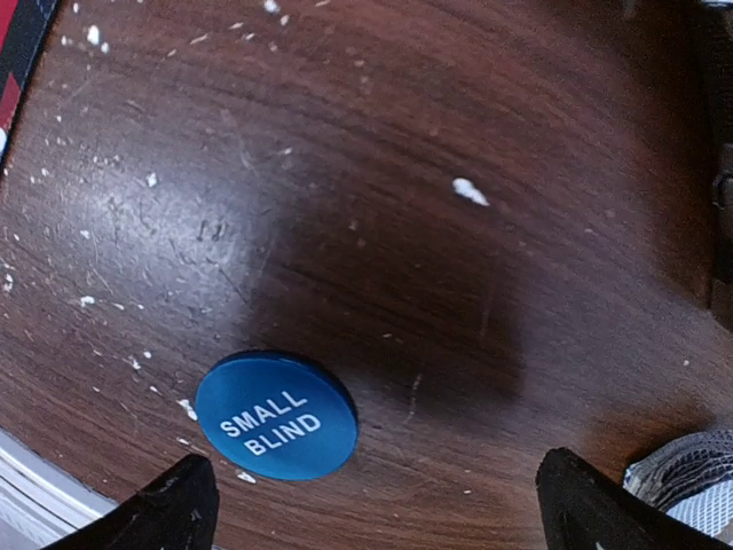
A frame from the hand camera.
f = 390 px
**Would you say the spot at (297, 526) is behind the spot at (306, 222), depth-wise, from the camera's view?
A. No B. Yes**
B

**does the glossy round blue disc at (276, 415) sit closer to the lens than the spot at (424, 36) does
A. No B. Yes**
A

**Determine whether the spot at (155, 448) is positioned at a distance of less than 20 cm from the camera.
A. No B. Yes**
B

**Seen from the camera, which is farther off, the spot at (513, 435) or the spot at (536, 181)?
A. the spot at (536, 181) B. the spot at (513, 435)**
B

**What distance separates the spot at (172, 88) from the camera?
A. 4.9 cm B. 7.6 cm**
B

